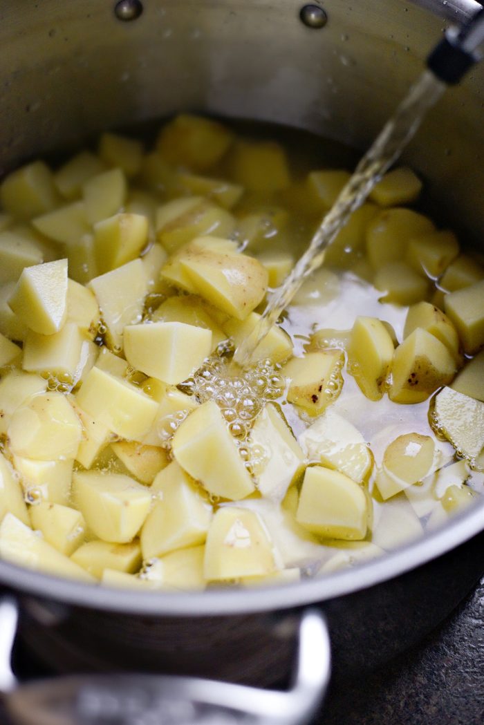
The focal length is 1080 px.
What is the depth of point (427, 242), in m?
0.530
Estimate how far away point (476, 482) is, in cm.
46.1
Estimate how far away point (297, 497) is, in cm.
44.6
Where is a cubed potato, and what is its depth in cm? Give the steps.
Position in the image: (211, 454)
Endpoints: (189, 415), (238, 498)
Apparent size = √((238 - 189)² + (498 - 415)²) = 96 px
Physical size ≈ 3.9 cm
Depth = focal length · physical size / apparent size = 1080 · 3.9 / 96 = 43.9 cm
